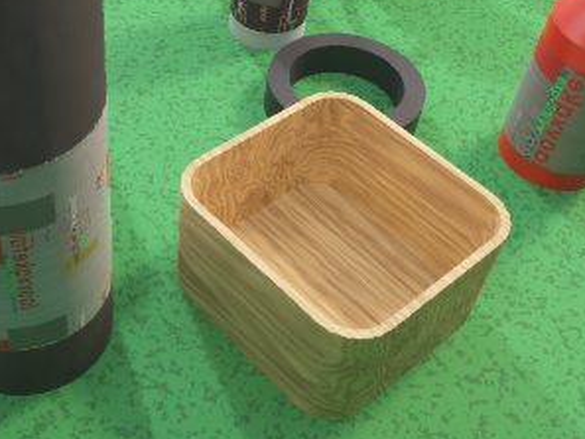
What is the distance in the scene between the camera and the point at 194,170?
1.423 feet

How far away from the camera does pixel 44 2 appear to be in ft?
0.864

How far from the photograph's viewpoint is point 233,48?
0.619 meters

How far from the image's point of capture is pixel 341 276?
1.608 feet

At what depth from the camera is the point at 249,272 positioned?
40.7 centimetres

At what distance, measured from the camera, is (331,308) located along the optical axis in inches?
18.69

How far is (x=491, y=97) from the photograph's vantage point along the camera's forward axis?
61.8cm

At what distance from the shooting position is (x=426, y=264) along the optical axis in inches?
19.85

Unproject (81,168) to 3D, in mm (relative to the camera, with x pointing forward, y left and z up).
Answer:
(330, 81, 20)

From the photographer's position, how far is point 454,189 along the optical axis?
0.462 metres
